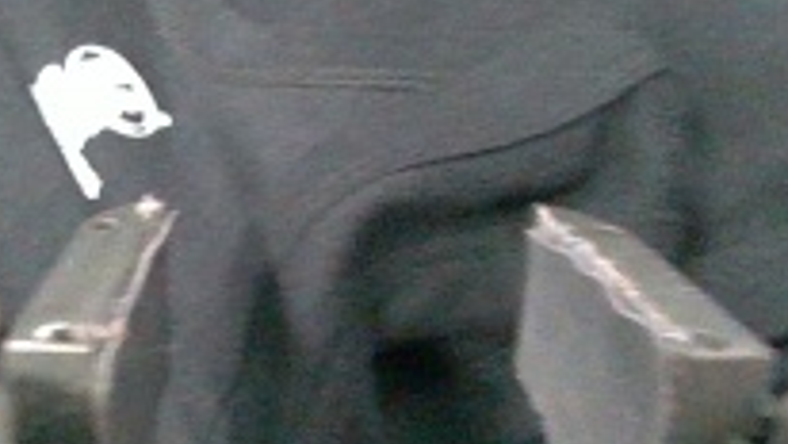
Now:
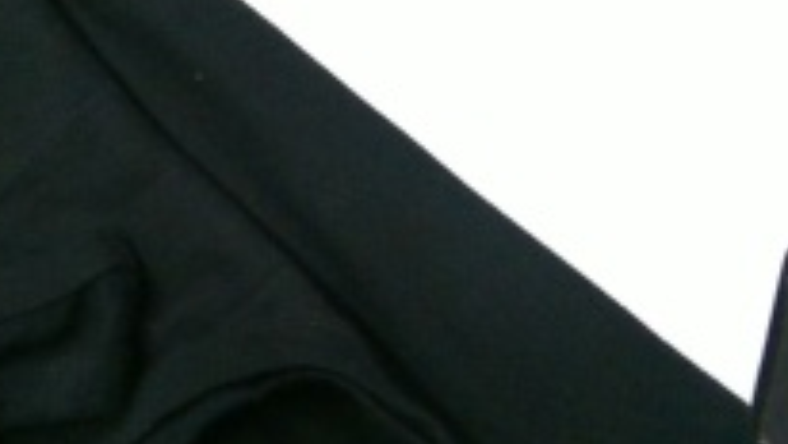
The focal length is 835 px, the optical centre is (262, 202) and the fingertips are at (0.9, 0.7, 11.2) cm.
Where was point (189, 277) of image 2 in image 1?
[780, 99]
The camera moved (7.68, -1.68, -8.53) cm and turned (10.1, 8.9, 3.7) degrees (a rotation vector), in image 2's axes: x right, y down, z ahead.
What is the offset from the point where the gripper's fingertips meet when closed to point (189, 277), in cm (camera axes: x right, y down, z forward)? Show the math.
Match in image 1: (780, 99)
Lens distortion: small
Without the rotation = (780, 99) rotated by (-10.1, -8.9, -3.7) degrees = (609, 223)
Parallax in x = 609 − 189 = 420 px
Pixels from centre = 609 − 262 = 347 px
Depth = (focal length × move right − pixels from centre × move ahead) / parallax = (835 × 7.68 − 347 × (-8.53)) / 420 = (6412.8 − (-2959.91)) / 420 = 9372.71 / 420 = 22.3 cm
Right of the camera = (x − centre x) × depth / focal length = (189 − 262) × 22.3 / 835 = -1.9 cm
Down from the camera = (y − centre y) × depth / focal length = (277 − 202) × 22.3 / 835 = 2.0 cm
Offset = (right, down, depth) − fingertips = (-1.9, 2.0, 22.3) − (0.9, 0.7, 11.2) = (-2.8, 1.3, 11.1) cm
Between the fingers? no
